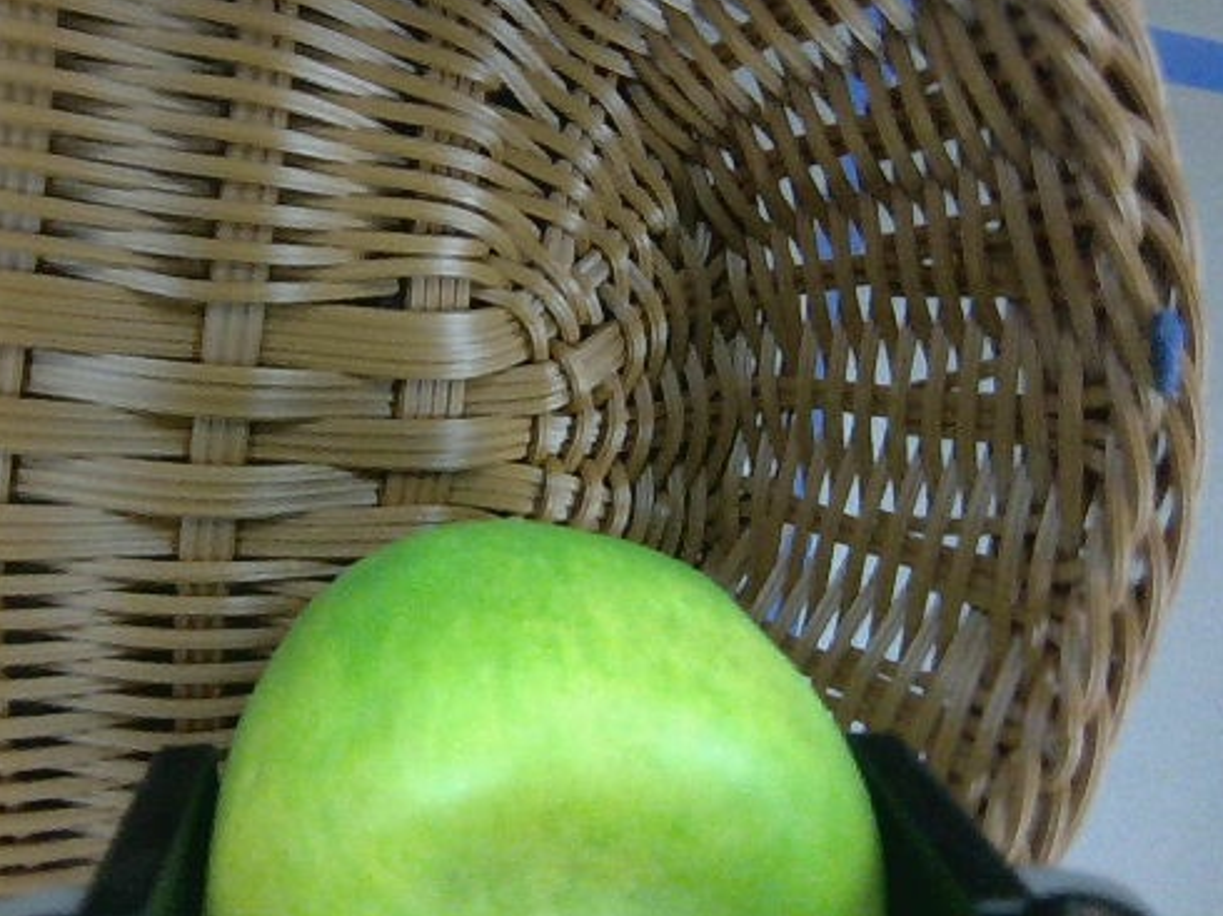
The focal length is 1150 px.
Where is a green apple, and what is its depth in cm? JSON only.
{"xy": [522, 745], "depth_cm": 11.9}
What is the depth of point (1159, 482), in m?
0.16
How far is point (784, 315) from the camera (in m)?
0.20
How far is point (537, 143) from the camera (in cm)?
19.3
